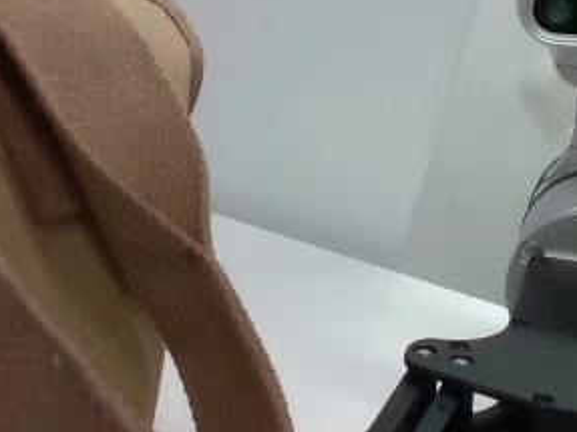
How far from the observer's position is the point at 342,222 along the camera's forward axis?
0.570m

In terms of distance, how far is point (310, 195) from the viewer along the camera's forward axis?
57.0 cm

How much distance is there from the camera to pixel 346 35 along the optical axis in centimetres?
55.0

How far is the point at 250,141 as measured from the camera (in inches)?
22.42

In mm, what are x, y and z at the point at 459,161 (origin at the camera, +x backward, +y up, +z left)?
(-805, 36, -113)

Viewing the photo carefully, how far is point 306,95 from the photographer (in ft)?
1.837

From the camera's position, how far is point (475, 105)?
0.793 meters

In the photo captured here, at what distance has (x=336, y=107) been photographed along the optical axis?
559mm

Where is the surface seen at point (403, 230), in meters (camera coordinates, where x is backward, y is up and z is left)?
(-0.566, -0.007, -0.053)

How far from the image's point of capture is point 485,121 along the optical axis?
794mm

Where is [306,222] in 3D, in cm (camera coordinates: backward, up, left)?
(-57.3, -0.3, -0.8)

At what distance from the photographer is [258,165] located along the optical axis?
0.571 m
